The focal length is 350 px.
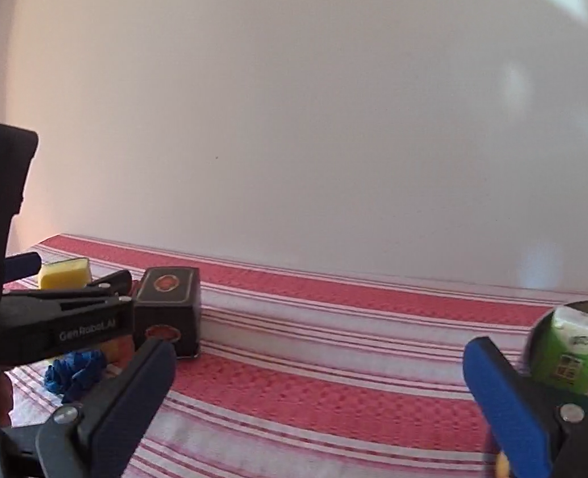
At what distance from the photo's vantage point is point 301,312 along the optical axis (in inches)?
13.84

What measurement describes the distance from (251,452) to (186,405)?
2.47 inches

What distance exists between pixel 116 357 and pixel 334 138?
1.055ft

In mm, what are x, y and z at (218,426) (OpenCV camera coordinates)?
(-51, 123, 203)

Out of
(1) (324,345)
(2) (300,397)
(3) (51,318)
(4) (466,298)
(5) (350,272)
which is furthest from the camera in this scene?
(5) (350,272)

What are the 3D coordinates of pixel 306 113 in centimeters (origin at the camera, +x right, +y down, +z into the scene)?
(1.3, -14.6, 39.2)

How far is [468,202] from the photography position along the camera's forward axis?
1.223 ft

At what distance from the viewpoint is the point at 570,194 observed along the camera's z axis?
33.0 centimetres

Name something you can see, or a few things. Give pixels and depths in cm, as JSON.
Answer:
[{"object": "green tissue pack", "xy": [575, 352], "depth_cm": 17.3}]

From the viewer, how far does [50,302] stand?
0.460ft

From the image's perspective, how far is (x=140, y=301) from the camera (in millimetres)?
255

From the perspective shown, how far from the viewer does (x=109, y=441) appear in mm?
63

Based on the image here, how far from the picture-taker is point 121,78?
1.454 feet

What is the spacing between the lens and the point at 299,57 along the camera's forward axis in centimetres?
37.2

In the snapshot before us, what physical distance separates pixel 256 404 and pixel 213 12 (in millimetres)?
444

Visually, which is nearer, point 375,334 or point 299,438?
point 299,438

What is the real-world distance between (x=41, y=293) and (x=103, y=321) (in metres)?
0.04

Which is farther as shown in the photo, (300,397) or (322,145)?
(322,145)
